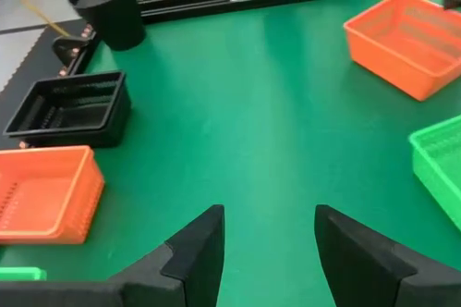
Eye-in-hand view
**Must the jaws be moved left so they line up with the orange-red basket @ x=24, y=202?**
Yes

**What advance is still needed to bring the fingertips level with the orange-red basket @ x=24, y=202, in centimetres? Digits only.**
26.6

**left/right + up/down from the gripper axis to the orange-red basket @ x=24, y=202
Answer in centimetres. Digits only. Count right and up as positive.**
-30.7, -12.6

